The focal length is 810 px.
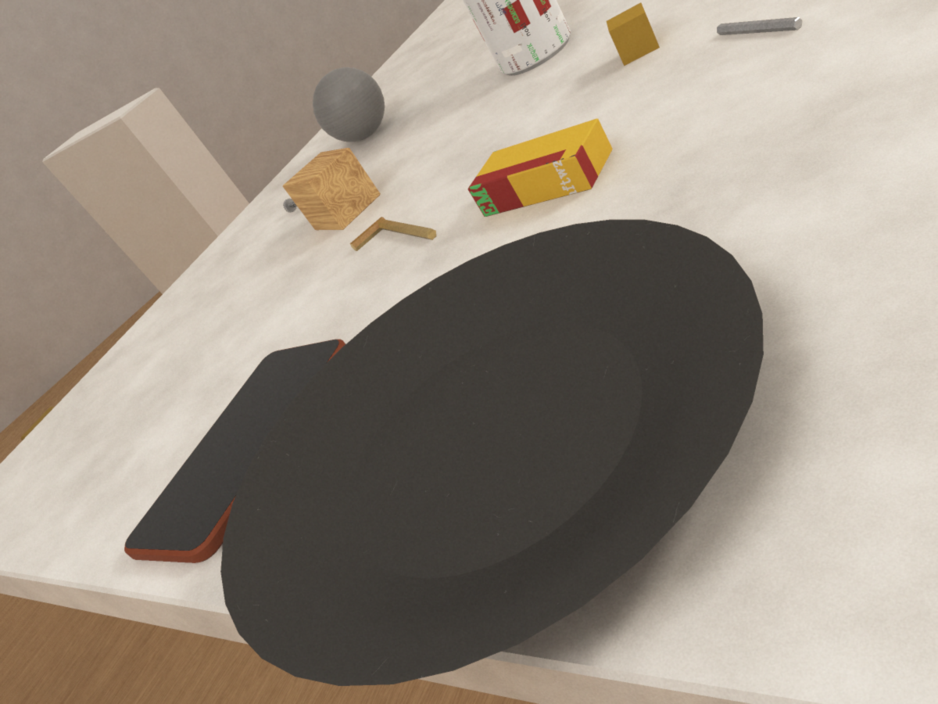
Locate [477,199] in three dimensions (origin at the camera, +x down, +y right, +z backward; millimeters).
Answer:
(-91, 5, -479)

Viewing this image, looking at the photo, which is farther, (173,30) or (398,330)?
(173,30)

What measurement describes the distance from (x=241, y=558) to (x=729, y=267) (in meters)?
0.213

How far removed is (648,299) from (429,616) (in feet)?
0.487

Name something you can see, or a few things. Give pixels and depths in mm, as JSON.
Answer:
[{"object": "box", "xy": [542, 169], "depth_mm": 444}, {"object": "block", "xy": [332, 189], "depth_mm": 594}]

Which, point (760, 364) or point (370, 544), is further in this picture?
point (370, 544)

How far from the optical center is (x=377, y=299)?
0.479m

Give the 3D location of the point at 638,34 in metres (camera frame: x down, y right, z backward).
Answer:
(-0.214, 0.114, -0.544)

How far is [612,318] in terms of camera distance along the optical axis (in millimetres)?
329

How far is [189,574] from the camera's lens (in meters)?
0.361

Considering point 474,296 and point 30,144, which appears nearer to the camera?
point 474,296

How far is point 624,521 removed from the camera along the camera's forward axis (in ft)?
0.771

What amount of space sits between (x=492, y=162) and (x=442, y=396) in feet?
0.619

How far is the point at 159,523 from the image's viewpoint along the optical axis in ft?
1.290

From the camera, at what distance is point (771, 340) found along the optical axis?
0.282 m

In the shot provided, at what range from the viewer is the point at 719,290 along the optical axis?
28.5cm

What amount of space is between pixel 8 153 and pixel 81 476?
3009 mm

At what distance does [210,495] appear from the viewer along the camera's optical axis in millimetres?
388
